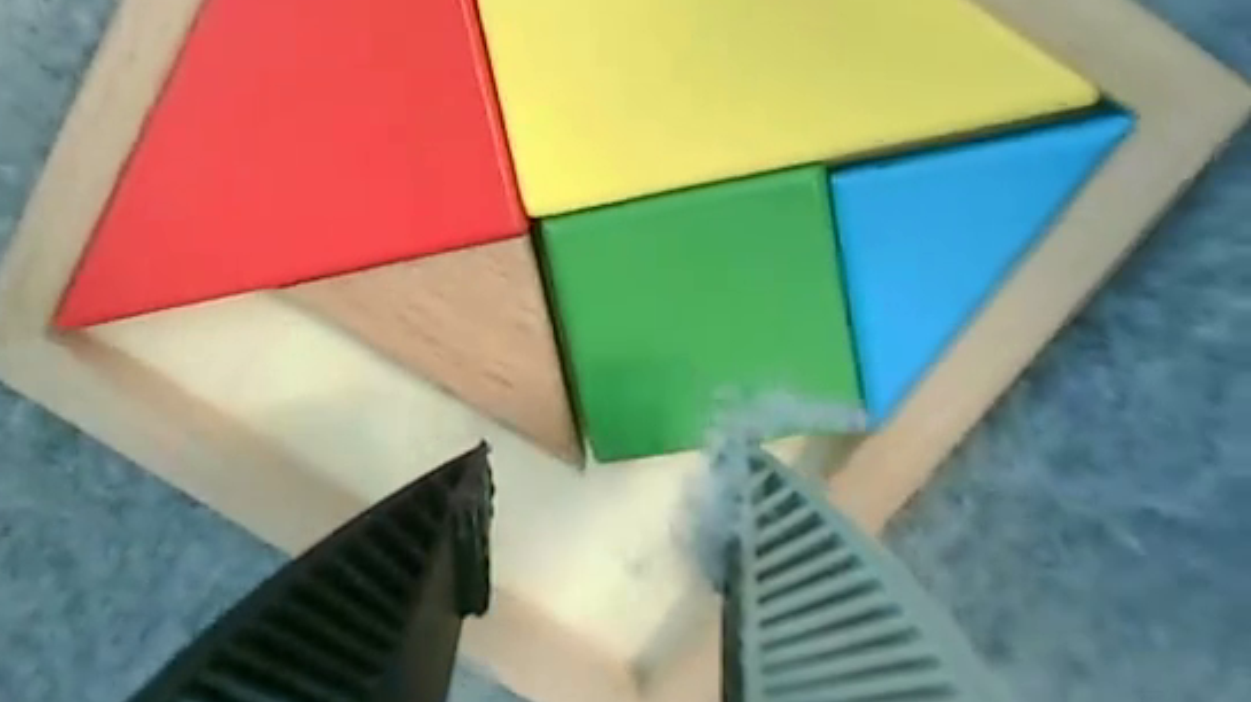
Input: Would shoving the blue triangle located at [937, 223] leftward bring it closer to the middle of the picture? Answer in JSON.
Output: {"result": "yes"}
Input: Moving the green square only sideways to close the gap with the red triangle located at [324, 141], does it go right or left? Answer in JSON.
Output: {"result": "left"}
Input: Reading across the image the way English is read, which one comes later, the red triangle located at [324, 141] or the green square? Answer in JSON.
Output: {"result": "the green square"}
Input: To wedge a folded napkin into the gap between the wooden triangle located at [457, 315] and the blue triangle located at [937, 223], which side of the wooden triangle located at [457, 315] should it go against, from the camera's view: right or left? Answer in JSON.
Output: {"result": "right"}
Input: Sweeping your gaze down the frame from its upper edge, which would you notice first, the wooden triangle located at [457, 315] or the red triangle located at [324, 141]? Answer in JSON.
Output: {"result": "the red triangle"}
